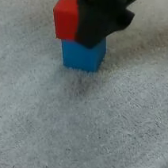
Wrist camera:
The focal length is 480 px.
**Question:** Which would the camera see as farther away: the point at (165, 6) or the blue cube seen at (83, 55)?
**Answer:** the point at (165, 6)

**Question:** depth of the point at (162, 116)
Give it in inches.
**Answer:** roughly 19.6 inches

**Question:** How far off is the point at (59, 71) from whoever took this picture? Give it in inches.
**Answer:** roughly 21.7 inches

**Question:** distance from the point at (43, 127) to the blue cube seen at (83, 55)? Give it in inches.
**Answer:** roughly 3.8 inches

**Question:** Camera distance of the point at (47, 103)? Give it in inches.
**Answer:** roughly 20.3 inches

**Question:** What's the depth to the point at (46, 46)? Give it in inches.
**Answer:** roughly 22.9 inches

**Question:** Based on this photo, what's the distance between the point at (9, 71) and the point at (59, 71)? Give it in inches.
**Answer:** roughly 2.2 inches

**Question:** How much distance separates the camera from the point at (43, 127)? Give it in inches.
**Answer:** roughly 19.3 inches

